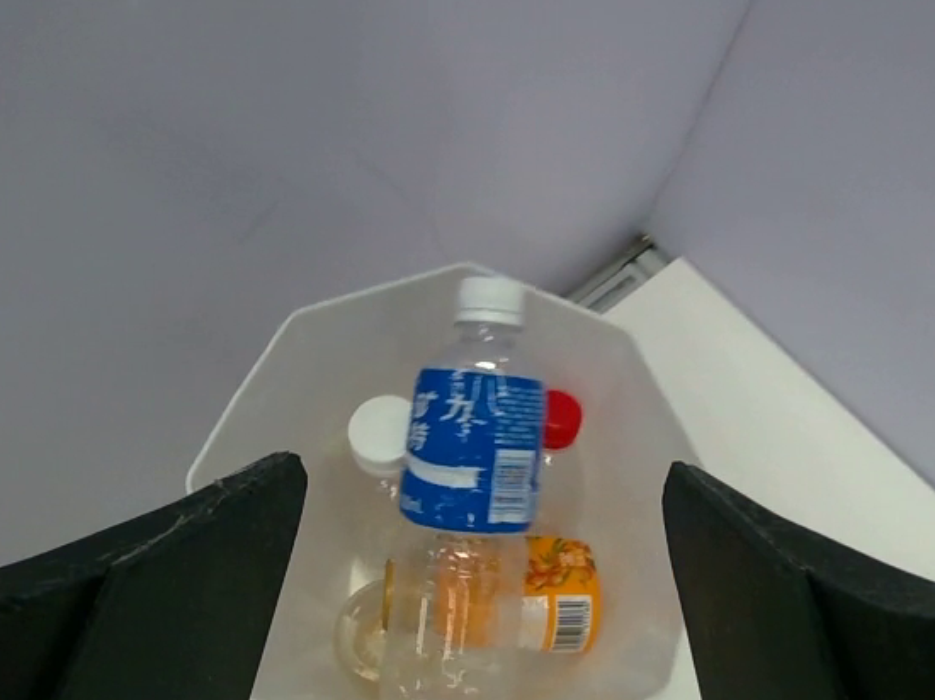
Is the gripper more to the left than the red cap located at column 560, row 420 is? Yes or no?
Yes
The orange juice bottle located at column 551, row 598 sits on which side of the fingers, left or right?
Confirmed: right.
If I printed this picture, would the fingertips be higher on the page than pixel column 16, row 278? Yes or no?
No.
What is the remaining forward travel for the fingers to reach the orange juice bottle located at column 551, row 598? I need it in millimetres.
Around 47 mm forward.
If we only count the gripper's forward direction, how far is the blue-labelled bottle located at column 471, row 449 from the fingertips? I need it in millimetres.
Roughly 73 mm.
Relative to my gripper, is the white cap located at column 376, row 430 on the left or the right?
Left, as far as I can tell.
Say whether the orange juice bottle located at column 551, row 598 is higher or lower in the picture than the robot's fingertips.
The orange juice bottle located at column 551, row 598 is lower in the picture.
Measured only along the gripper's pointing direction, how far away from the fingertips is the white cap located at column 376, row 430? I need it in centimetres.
Around 12.1 cm to go.
